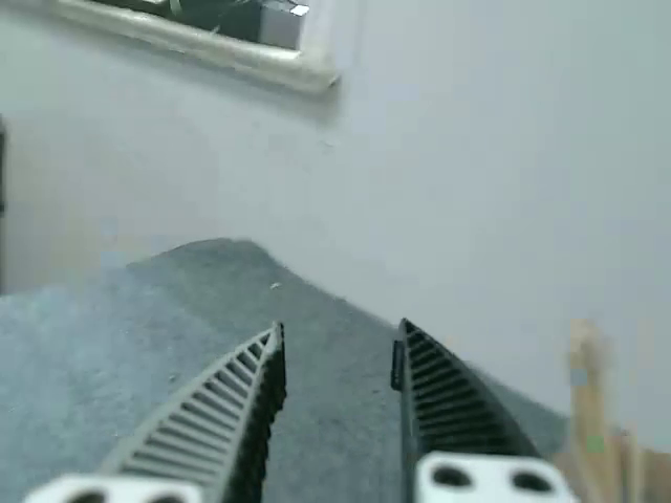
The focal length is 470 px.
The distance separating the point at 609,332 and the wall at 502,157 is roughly 19.6 cm.
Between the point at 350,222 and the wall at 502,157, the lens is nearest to the wall at 502,157.
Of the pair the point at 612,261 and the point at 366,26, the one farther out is the point at 366,26.
